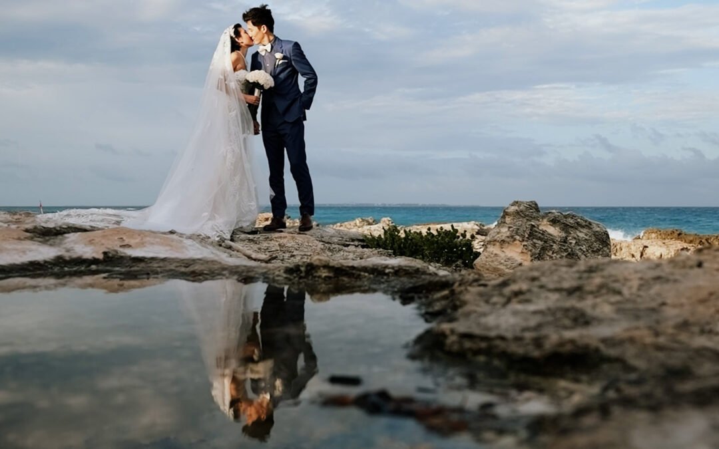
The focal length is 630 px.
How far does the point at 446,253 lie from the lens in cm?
951

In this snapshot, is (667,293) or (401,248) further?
(401,248)

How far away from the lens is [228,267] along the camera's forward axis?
4531mm

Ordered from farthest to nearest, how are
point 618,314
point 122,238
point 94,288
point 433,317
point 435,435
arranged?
point 122,238
point 94,288
point 433,317
point 618,314
point 435,435

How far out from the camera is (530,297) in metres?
2.51

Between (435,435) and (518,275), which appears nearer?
(435,435)

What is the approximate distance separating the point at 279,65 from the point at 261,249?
10.3 feet

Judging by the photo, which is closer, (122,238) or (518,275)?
(518,275)

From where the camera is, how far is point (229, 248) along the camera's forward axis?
721 cm

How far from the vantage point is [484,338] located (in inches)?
85.5

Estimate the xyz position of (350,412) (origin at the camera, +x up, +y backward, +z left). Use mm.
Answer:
(-541, -1824, 26)

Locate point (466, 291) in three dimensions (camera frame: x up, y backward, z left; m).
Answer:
(-0.30, -2.82, -0.48)

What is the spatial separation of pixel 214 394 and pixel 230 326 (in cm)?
79

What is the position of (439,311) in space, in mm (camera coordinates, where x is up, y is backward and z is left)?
(-381, -2770, -351)

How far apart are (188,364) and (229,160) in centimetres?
738

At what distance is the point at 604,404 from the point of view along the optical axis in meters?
1.61

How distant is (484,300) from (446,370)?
0.66m

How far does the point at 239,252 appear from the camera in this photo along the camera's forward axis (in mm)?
6883

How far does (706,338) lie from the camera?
2029 mm

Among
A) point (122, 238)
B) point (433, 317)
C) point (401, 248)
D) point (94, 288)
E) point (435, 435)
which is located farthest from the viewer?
point (401, 248)

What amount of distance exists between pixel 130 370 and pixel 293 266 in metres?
1.88

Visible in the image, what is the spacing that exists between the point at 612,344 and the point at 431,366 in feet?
1.87

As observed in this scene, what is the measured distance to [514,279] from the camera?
108 inches
